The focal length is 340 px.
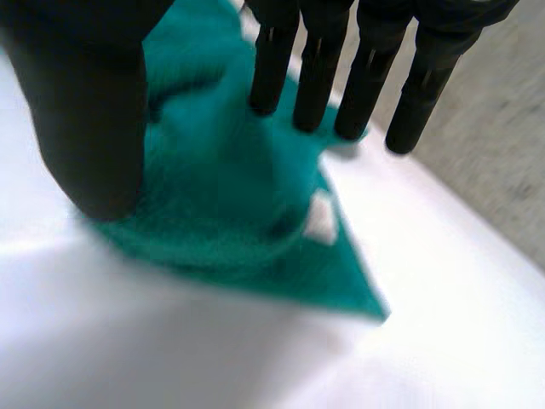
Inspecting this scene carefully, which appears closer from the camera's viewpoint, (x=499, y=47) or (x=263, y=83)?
(x=263, y=83)

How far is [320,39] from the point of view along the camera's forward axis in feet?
0.42

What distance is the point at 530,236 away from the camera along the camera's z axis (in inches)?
19.78

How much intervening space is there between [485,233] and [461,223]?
0.06 m

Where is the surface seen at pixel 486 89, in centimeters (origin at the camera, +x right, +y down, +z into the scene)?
(34.9, -18.0, 53.4)

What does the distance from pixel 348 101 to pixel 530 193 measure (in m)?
0.51

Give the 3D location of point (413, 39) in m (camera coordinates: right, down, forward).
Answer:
(0.261, -0.294, 0.605)

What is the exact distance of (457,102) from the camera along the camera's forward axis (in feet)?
1.84

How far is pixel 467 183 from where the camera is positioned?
0.56m

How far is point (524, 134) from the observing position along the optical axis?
0.50m

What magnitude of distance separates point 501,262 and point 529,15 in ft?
1.23

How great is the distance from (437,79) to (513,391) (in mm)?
203

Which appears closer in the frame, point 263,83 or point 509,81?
point 263,83

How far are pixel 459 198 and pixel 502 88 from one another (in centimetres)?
18.4

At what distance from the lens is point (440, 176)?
0.58 meters

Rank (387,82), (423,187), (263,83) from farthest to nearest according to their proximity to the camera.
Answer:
(387,82) > (423,187) > (263,83)

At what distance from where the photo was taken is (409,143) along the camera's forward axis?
0.432 feet

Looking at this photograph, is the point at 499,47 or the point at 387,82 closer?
the point at 499,47

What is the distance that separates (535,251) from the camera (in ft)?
1.64

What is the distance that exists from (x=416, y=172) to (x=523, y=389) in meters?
0.39

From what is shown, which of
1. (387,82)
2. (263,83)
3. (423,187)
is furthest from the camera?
(387,82)

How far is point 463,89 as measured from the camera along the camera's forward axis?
0.56 m

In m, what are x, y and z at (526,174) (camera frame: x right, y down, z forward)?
(0.389, -0.042, 0.502)
